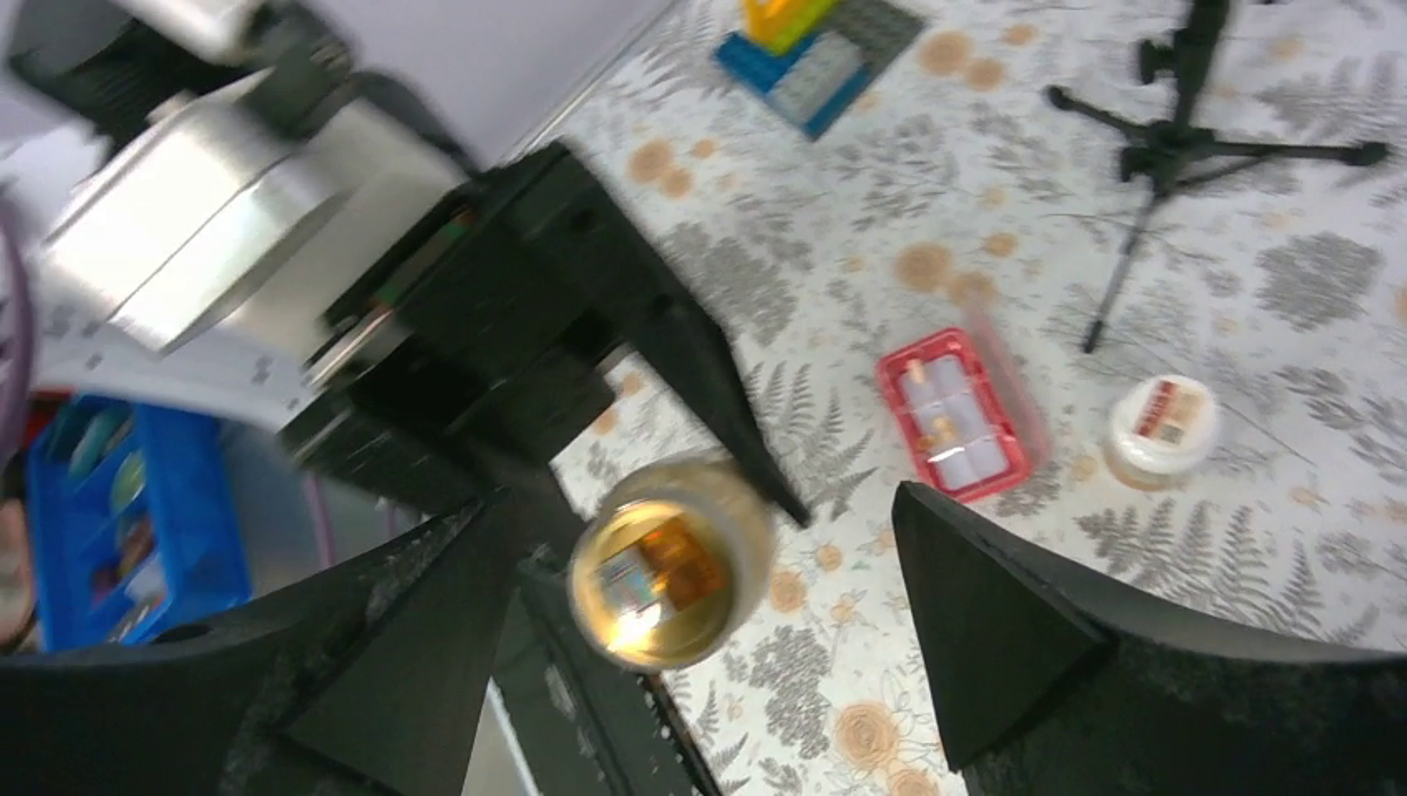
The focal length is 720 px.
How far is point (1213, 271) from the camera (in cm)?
44.5
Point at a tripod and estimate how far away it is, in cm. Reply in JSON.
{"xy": [1170, 145], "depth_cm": 40.5}
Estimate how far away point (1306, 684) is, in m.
0.046
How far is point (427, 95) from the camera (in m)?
0.718
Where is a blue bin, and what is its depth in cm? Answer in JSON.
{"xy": [183, 501], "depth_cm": 74.5}
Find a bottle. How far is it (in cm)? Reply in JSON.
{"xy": [676, 548], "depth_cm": 16.0}
